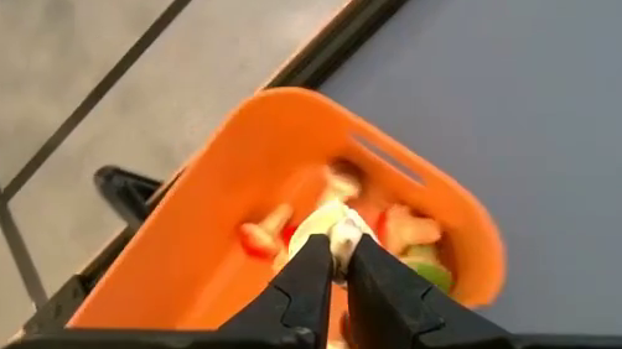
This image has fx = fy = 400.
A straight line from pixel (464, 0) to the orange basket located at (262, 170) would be 17.5 centimetres long.
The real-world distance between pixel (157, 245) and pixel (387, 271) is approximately 16.2 centimetres.
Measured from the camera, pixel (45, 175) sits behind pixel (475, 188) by 120.3 centimetres.
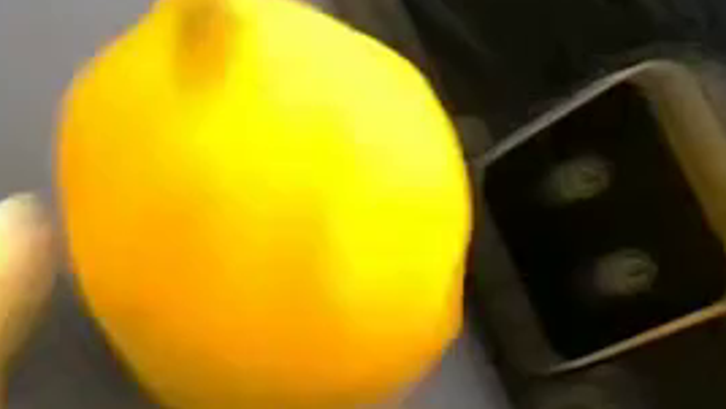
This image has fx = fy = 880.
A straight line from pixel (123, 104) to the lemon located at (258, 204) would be 1.8 centimetres long.
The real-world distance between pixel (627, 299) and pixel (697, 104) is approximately 3.2 centimetres.
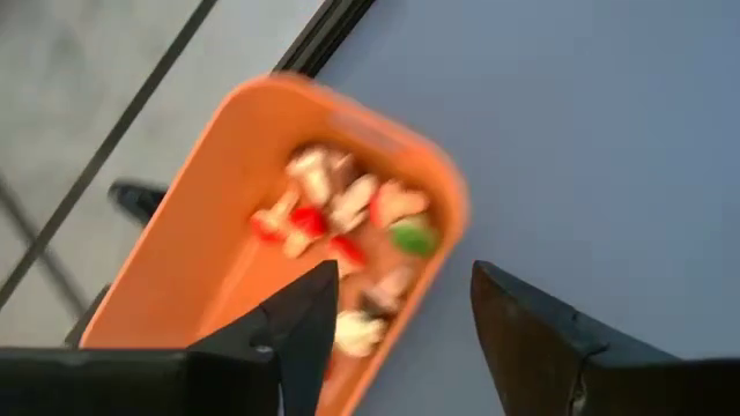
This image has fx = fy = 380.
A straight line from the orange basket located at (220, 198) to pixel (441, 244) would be 13.8 centimetres long.
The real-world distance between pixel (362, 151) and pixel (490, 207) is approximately 8.8 centimetres.
